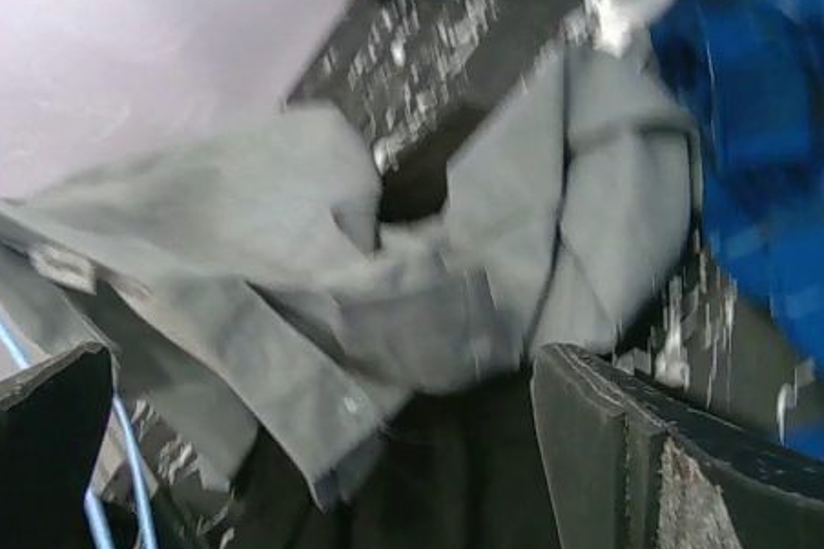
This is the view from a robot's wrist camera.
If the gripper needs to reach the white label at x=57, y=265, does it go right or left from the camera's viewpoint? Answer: Left
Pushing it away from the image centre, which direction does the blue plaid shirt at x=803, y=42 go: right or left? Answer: Right
